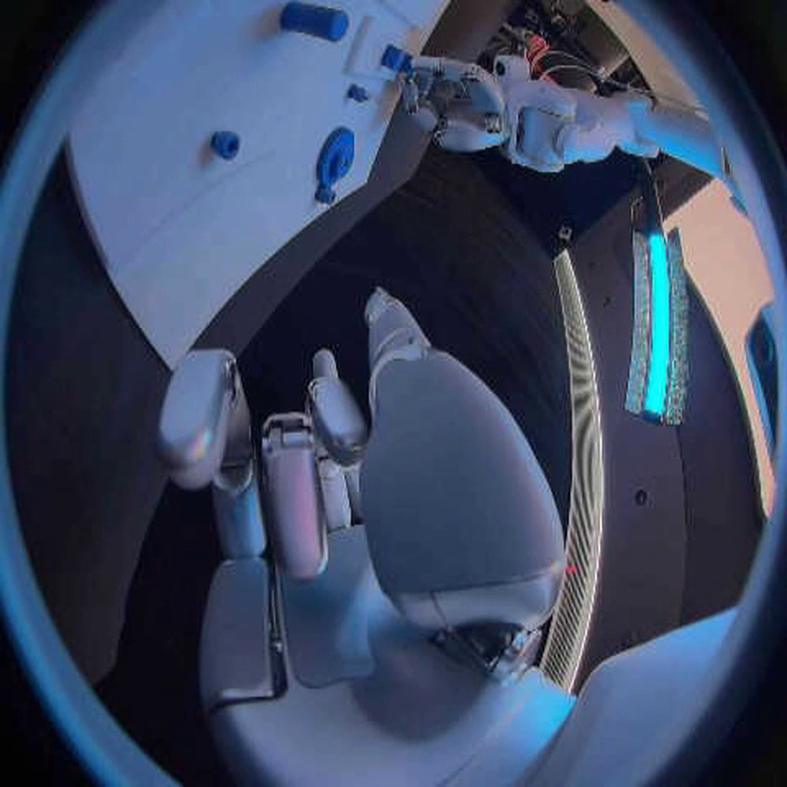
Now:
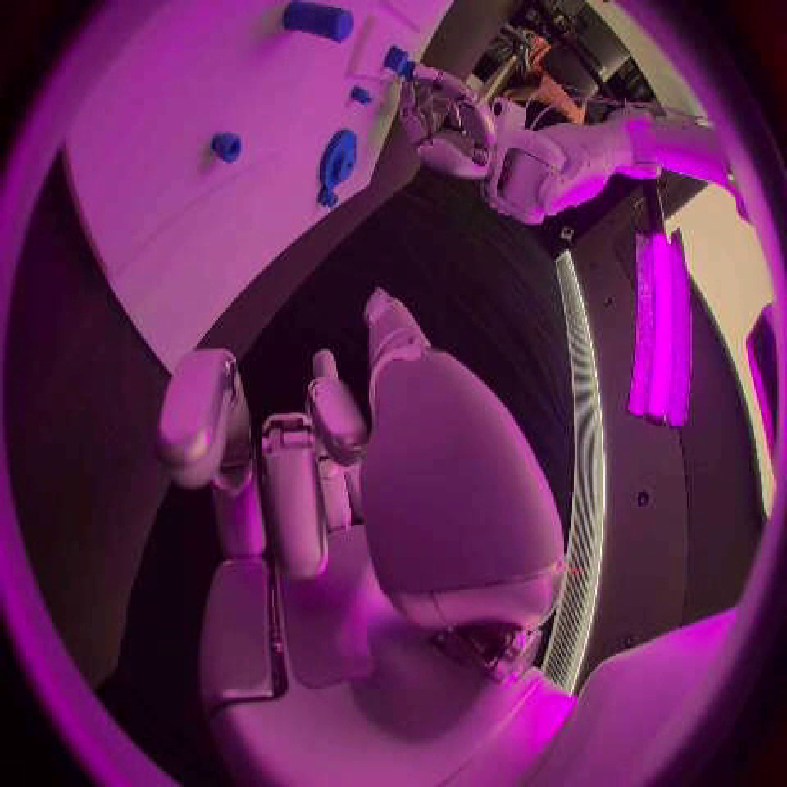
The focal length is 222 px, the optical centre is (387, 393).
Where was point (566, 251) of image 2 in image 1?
[564, 251]
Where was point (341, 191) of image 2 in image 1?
[339, 188]
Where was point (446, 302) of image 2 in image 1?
[445, 302]
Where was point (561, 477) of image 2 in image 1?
[560, 477]
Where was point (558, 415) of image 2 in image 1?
[556, 415]
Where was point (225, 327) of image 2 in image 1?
[223, 324]
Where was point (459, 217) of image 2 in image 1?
[458, 217]
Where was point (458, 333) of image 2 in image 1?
[456, 333]
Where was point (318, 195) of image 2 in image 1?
[316, 193]
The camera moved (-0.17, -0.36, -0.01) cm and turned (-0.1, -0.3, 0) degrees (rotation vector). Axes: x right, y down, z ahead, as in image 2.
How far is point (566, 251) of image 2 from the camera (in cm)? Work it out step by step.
In image 1: (564, 251)
Lens distortion: too large to triangulate
Depth ≈ 203.1 cm
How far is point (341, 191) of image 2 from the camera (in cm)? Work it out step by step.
In image 1: (339, 188)
Lens distortion: too large to triangulate
Depth ≈ 27.1 cm
